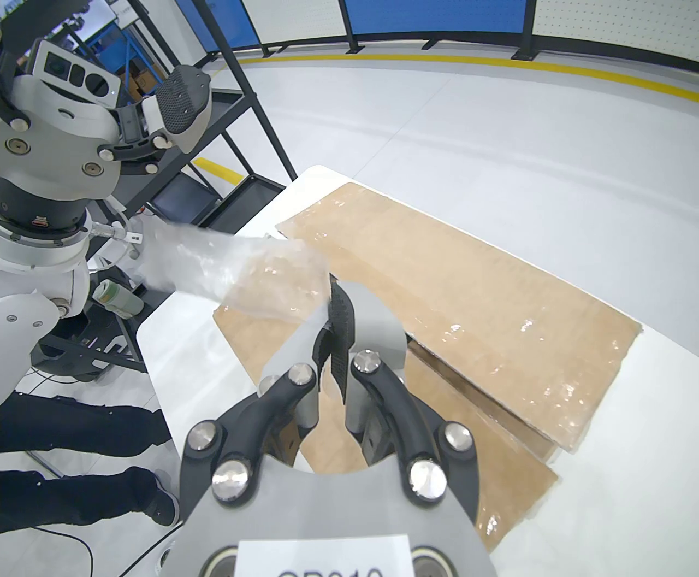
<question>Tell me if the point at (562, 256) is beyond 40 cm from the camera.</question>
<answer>yep</answer>
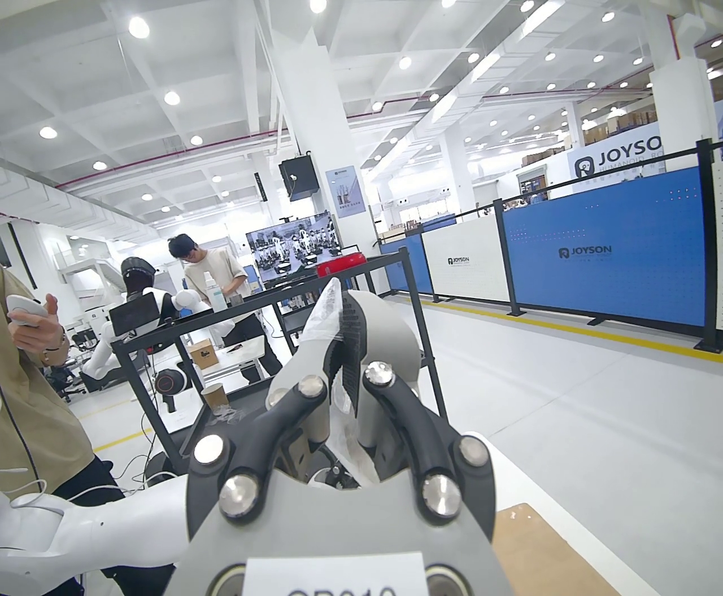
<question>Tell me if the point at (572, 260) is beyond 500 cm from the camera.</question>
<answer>nope</answer>
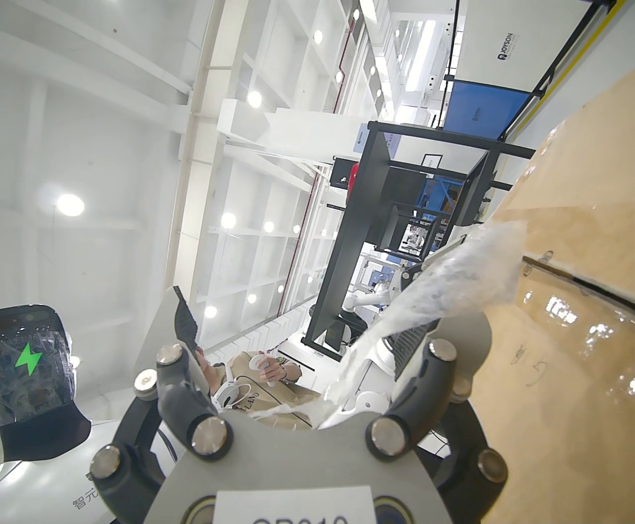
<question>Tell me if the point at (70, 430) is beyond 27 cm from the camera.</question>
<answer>yep</answer>
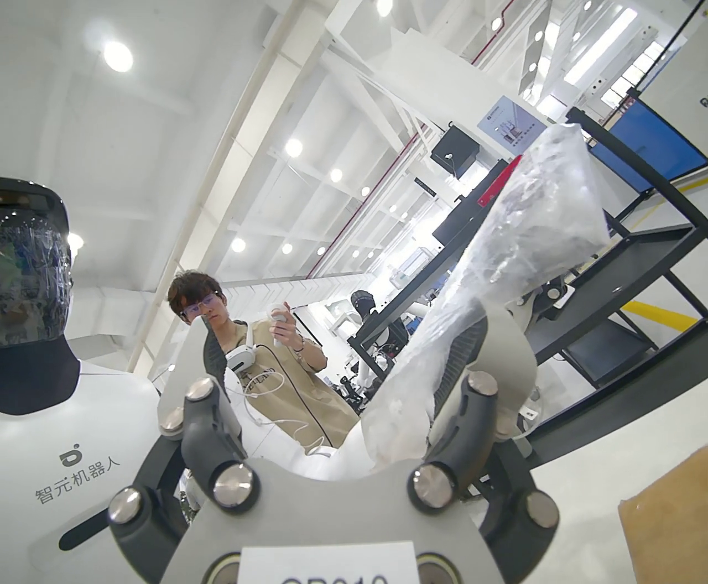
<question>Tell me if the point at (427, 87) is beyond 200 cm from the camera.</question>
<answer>yep</answer>
